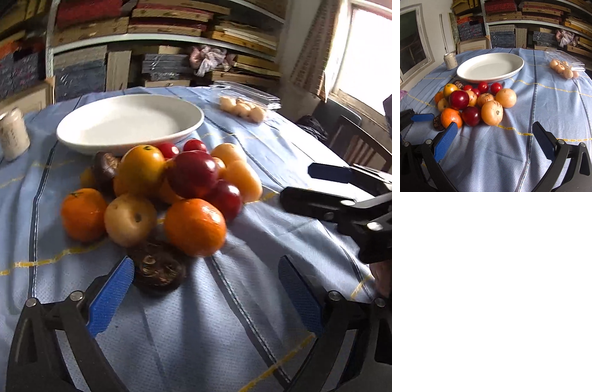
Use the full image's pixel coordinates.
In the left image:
(1) I want to know how far point (x=197, y=46) is from the camera. In m, please.
Solution: The distance from the camera to point (x=197, y=46) comes out to 1.122 m.
(2) For this image, is the camera closer to the empty white plate at (x=131, y=124) or not, when compared with point (x=161, y=171)? True or false?
Solution: False.
(3) Depth comparison between the dark chair at (x=356, y=142) and the dark brown fruit at (x=157, y=270): which is farther?
Solution: Of the dark chair at (x=356, y=142) and the dark brown fruit at (x=157, y=270), the more remote from the camera is the dark chair.
(4) Depth of point (x=141, y=247) from the viewer in m?
Solution: The z-distance from the camera to point (x=141, y=247) is 0.124 m.
(5) How far off is point (x=130, y=132) from whoever took this picture in m?
Solution: From the viewpoint of this photo, point (x=130, y=132) is 0.282 m away.
(6) What's the camera's distance to point (x=151, y=143) in m?
Solution: In camera coordinates, point (x=151, y=143) has a depth of 0.210 m.
(7) Point (x=208, y=355) — depth in m?
Solution: The photo places point (x=208, y=355) at a depth of 0.087 m.
